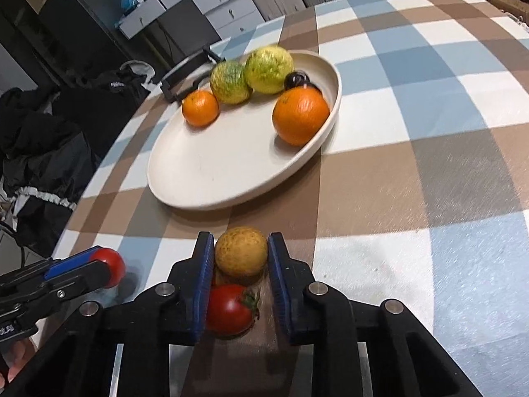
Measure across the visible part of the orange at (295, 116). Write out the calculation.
True size ≈ 4.1 cm
Edge pixels: (278, 134), (320, 92)
Apparent size = sqrt((320 - 278)^2 + (134 - 92)^2) = 59 px
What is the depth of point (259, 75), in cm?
21.9
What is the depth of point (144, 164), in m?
0.315
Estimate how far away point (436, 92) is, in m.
0.145
